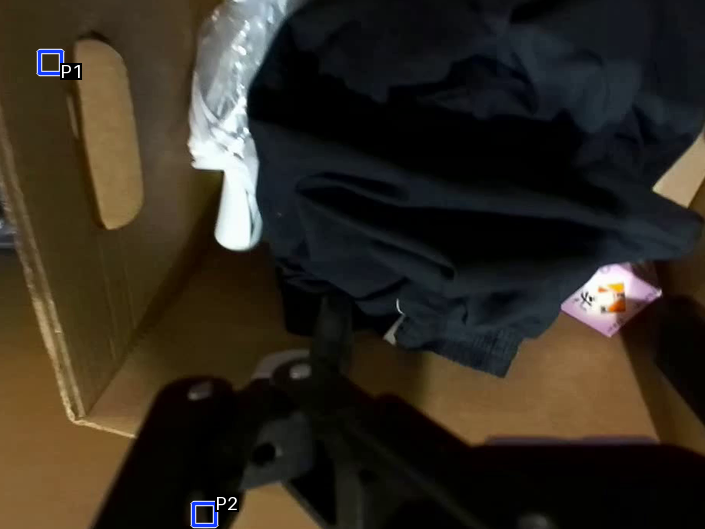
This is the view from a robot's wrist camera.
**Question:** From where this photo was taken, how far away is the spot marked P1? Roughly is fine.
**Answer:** 265 mm.

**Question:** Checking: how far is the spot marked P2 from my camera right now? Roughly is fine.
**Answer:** 90 mm.

